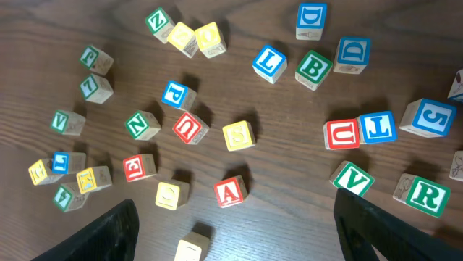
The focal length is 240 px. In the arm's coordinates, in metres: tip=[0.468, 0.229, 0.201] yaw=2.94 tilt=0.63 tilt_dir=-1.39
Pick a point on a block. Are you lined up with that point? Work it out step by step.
Block: at (418, 192)
Where the gripper would land if lowered straight down: (274, 181)
Offset right in the image ~ 0.140 m
Offset up in the image ~ -0.006 m
Image right, in the arm's axes = (cos(yaw), sin(yaw)) = (cos(2.94), sin(2.94)) = (-0.980, 0.200)
Image up, in the arm's axes = (-sin(yaw), cos(yaw)) = (-0.200, -0.980)
Move = offset right * image right + offset up * image up = 0.140 * (-0.980, 0.200) + (-0.006) * (-0.200, -0.980) = (-0.136, 0.034) m
New position = tip + move = (0.468, 0.229) + (-0.136, 0.034) = (0.332, 0.263) m
Distance to move = sqrt((-0.136)**2 + 0.034**2) = 0.140 m
Lined up (within 0.02 m)? 0.140 >= 0.02, so no
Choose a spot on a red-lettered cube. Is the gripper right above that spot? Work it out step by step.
Red-lettered cube: at (139, 164)
Where the gripper would land if lowered straight down: (274, 181)
Offset right in the image ~ -0.171 m
Offset up in the image ~ 0.020 m
Image right, in the arm's axes = (cos(yaw), sin(yaw)) = (cos(2.94), sin(2.94)) = (-0.980, 0.200)
Image up, in the arm's axes = (-sin(yaw), cos(yaw)) = (-0.200, -0.980)
Move = offset right * image right + offset up * image up = -0.171 * (-0.980, 0.200) + 0.020 * (-0.200, -0.980) = (0.164, -0.054) m
New position = tip + move = (0.468, 0.229) + (0.164, -0.054) = (0.632, 0.175) m
Distance to move = sqrt(0.164**2 + (-0.054)**2) = 0.173 m
Lined up (within 0.02 m)? 0.173 >= 0.02, so no
